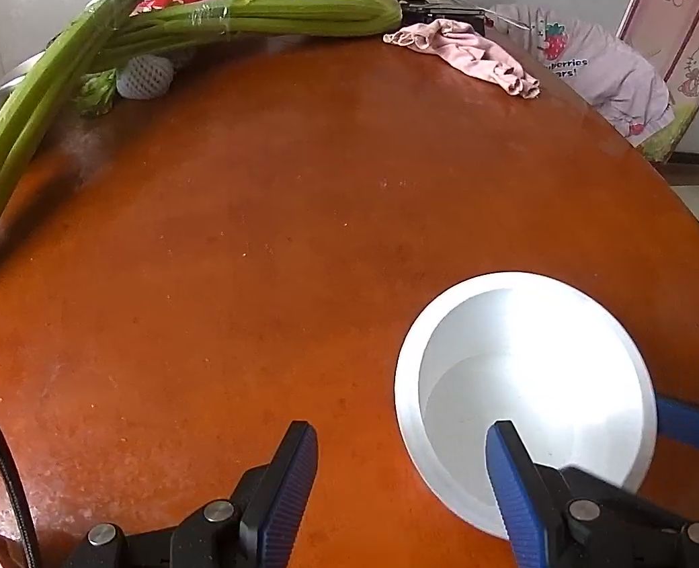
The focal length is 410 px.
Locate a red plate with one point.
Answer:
[4, 562]

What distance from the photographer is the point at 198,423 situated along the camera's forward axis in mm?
180

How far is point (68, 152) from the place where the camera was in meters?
0.32

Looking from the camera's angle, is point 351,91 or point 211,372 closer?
point 211,372

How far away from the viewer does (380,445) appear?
0.18 meters

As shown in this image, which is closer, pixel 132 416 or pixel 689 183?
pixel 132 416

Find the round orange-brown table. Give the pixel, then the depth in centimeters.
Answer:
(275,231), 25.5 centimeters

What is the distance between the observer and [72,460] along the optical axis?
16.2 cm

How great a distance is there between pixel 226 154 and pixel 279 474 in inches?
10.70

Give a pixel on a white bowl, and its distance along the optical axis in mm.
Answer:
(527, 386), 187 mm

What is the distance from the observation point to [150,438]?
17.4 cm

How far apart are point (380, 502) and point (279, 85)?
37.4 cm

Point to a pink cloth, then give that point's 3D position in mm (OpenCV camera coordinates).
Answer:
(470, 56), at (130, -268, 414)

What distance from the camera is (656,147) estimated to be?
65.98 inches

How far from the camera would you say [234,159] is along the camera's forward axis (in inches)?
11.83

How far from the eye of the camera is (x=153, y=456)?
168 mm

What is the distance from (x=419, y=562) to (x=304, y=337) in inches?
4.82

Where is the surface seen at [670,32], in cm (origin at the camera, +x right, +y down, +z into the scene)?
(124.4, -109.9, 107.0)

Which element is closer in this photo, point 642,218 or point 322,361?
point 322,361

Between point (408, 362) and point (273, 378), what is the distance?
8.0cm

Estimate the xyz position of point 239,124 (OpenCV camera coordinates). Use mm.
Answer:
(-98, -139, 331)

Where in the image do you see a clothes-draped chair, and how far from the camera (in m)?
(605, 70), 0.881 m
